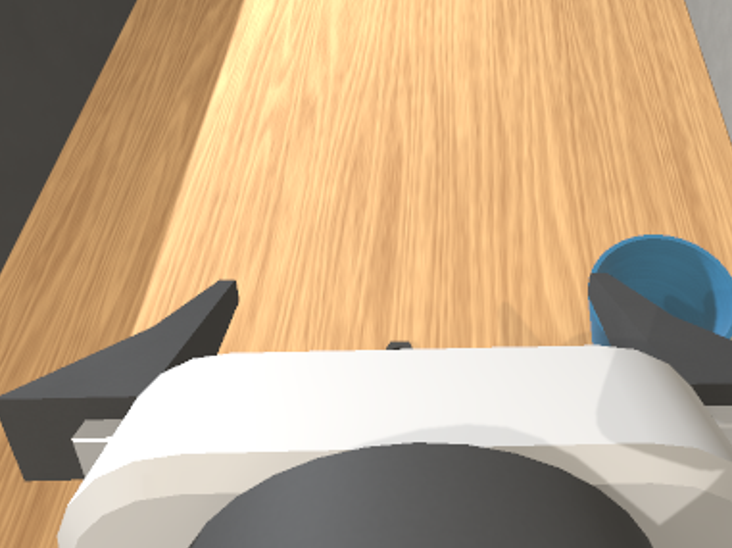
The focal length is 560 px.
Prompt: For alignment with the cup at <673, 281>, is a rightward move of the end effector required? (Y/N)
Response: Y.

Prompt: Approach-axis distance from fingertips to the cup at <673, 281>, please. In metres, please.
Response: About 0.171 m.

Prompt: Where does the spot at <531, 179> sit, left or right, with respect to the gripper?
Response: Right.

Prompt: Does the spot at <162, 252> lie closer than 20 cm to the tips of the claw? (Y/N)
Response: N.

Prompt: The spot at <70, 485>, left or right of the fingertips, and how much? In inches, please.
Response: Left by 10.3 in.

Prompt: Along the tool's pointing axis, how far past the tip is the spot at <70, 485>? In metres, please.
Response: About 0.170 m.

